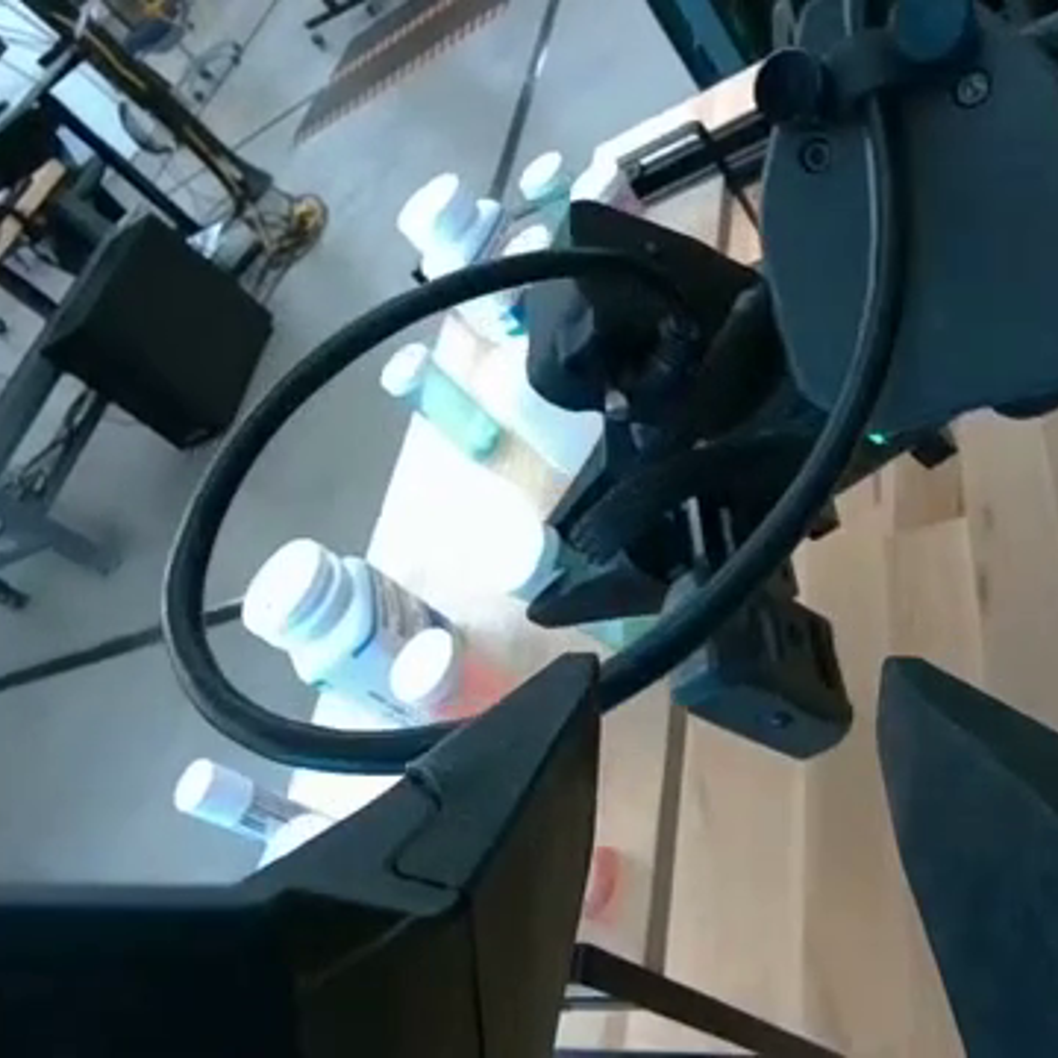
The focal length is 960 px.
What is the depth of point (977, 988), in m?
0.081
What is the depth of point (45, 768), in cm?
254.0
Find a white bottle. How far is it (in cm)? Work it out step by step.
Pixel: (327, 606)
Endpoints: (319, 689), (373, 571)
Span in the image = √((373 - 319)² + (689 - 571)²) = 130 px
Actual span ≈ 4.8 cm
Distance = focal length × actual span / span in the image = 960 × 4.8 / 130 = 35.4 cm
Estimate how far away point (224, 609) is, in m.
2.521
